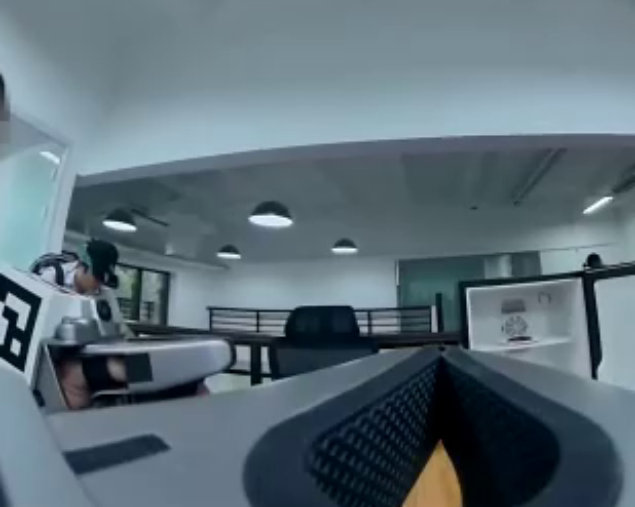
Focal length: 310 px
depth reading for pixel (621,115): 126cm
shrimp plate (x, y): no shrimp plate visible
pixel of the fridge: (525,313)
